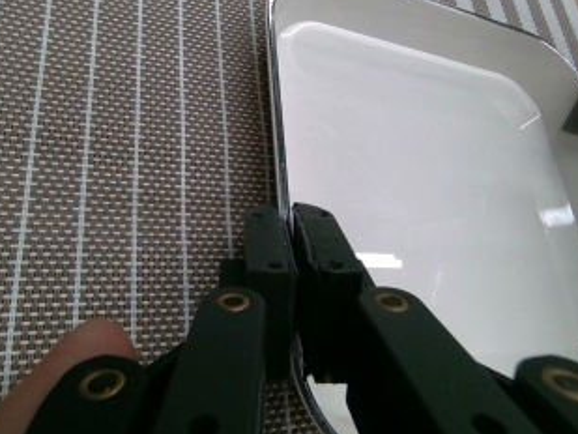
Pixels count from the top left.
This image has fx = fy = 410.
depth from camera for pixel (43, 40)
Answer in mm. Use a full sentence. Along the camera's viewing axis, pixel (43, 40) is 104 millimetres out.
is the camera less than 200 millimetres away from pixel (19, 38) yes
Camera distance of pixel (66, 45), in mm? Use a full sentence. In camera coordinates, pixel (66, 45) has a depth of 107 millimetres.
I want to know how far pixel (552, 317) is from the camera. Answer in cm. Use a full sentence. Pixel (552, 317) appears at a camera distance of 15 centimetres.
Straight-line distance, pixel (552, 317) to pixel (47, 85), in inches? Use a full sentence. The distance separating pixel (552, 317) and pixel (47, 85) is roughly 7 inches.
